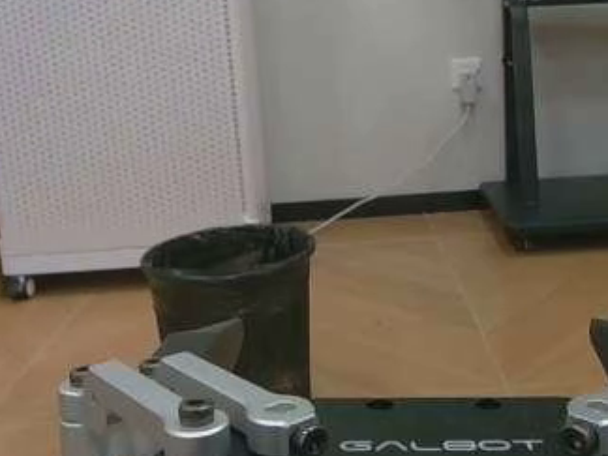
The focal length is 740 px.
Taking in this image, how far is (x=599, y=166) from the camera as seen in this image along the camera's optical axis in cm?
204.5

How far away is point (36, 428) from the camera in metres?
1.154

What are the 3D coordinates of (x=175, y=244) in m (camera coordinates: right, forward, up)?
(-0.181, 1.084, -0.023)

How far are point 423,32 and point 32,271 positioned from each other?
1.135 m

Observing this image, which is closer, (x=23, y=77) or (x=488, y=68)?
(x=23, y=77)

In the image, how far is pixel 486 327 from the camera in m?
1.341

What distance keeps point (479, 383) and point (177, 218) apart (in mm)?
768

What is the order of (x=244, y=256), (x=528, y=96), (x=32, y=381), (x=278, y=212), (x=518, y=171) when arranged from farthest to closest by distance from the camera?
(x=278, y=212) > (x=518, y=171) > (x=528, y=96) > (x=32, y=381) > (x=244, y=256)

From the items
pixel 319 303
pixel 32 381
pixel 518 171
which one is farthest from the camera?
pixel 518 171

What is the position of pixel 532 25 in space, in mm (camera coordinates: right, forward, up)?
(625, 1938, 555)

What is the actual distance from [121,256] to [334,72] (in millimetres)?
765

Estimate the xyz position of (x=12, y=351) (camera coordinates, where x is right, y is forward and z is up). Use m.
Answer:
(-0.528, 1.429, -0.223)

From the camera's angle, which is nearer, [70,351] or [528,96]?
[70,351]

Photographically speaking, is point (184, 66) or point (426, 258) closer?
point (184, 66)

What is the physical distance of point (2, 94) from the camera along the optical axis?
1566mm

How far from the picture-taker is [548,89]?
198.7cm

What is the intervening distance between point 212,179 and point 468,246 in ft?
2.101

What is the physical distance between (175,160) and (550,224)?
2.756ft

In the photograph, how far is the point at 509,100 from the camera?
6.182 ft

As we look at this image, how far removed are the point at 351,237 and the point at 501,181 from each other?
461 mm

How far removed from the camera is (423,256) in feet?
5.755

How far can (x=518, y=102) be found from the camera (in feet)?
5.684

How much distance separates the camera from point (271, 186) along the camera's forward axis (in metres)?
2.100
